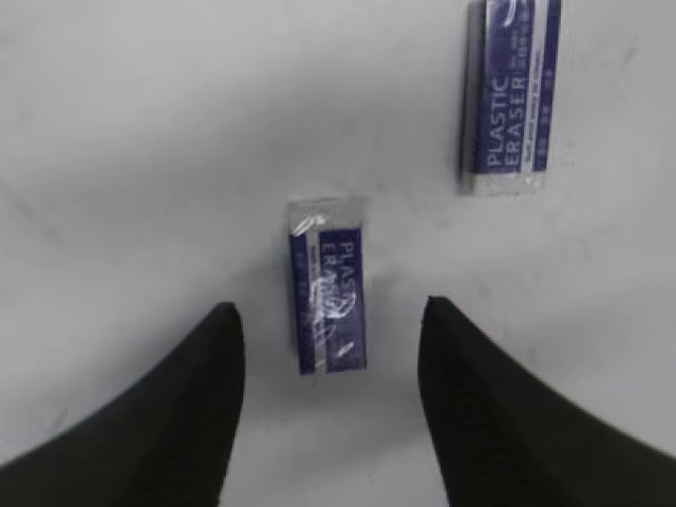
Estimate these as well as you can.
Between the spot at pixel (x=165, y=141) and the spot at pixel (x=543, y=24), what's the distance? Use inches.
Approximately 4.0 in.
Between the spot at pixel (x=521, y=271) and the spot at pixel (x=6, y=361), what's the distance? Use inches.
Approximately 6.0 in.
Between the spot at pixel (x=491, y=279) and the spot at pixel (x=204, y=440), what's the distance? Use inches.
Approximately 3.9 in.
